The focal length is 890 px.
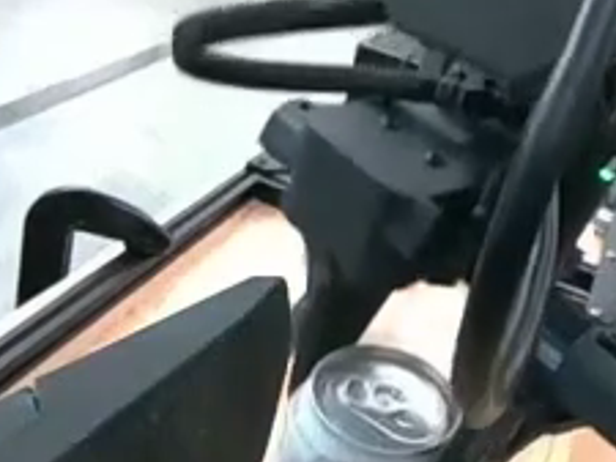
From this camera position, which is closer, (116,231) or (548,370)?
(548,370)

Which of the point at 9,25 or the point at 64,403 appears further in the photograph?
the point at 9,25

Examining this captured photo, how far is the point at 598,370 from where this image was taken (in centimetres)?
23.8

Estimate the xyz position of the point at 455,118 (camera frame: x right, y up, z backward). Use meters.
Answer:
(0.044, 0.033, -0.260)

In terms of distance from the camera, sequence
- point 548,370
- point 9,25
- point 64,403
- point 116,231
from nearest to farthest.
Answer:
point 64,403 → point 548,370 → point 116,231 → point 9,25

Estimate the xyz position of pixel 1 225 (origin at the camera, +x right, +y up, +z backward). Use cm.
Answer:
(-70.3, 2.1, -236.0)

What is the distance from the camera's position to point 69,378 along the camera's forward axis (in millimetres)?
86

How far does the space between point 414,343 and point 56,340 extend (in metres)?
0.236

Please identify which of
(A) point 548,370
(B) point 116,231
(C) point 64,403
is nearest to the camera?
(C) point 64,403

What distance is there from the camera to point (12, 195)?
248.1 centimetres

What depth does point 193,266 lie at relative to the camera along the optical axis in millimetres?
713

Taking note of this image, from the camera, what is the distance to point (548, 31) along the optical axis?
0.630 feet

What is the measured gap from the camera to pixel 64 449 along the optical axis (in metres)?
0.074

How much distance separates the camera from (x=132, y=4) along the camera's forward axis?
3856 millimetres

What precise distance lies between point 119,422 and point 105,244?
0.644 meters

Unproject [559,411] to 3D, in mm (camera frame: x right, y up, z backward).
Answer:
(72, -52, -249)

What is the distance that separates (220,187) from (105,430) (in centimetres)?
72.3

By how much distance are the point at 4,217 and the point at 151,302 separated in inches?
71.71

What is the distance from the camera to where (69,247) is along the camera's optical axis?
702mm

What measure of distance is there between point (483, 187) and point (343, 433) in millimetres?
111

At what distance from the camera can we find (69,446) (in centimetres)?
7.4

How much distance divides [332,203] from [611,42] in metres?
0.092
